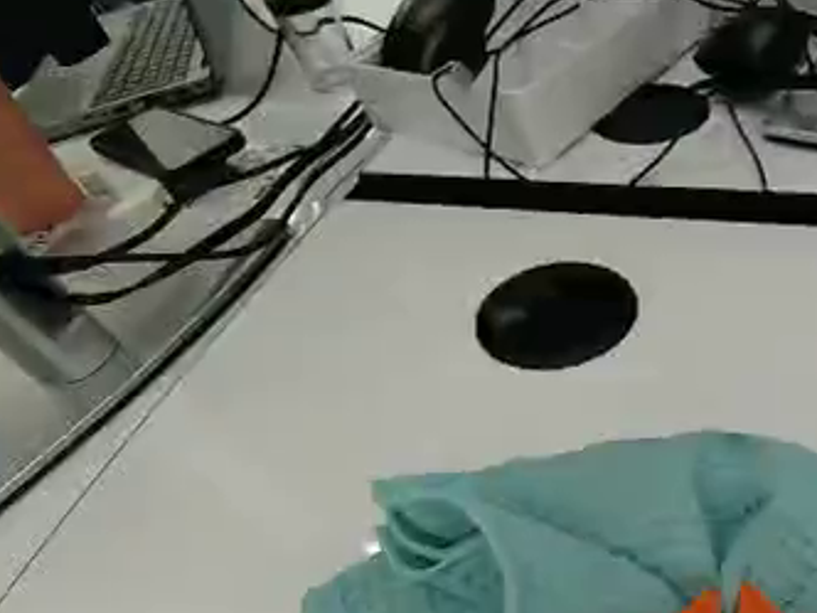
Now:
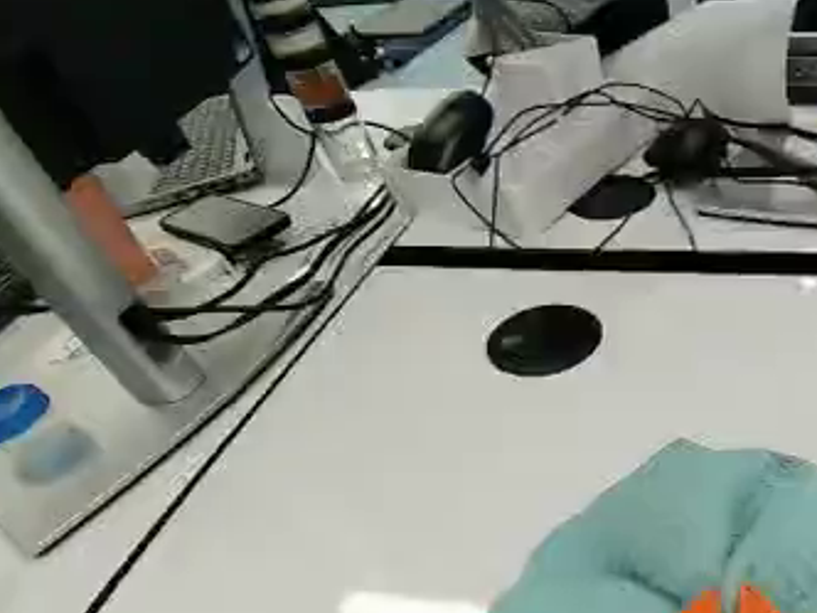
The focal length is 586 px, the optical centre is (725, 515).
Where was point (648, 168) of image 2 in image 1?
[700, 75]
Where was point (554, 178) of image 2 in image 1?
[574, 83]
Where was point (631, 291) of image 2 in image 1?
[676, 246]
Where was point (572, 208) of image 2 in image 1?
[597, 126]
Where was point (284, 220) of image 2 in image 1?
[236, 140]
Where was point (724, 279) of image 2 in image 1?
[807, 233]
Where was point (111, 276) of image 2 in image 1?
out of view
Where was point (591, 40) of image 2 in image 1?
out of view
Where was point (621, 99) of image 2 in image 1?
out of view
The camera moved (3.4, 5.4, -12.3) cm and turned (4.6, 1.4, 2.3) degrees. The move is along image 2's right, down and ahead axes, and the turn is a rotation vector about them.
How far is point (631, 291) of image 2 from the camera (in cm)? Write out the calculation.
In image 1: (676, 246)
Lens distortion: small
With the camera's turn undone = (676, 246) rotated by (-4.6, -1.4, -2.3) degrees = (654, 303)
Shift in x = 654 − 631 = 23 px
Pixels from centre = 654 − 725 = -71 px
Depth = (focal length × move right − pixels from centre × move ahead) / shift = (586 × 3.4 − (-71) × (-12.3)) / 23 = (1992.4 − 873.3) / 23 = 1119.1 / 23 = 48.7 cm
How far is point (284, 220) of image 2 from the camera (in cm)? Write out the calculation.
In image 1: (236, 140)
Lens distortion: too large to triangulate
Estimated depth ≈ 62.4 cm
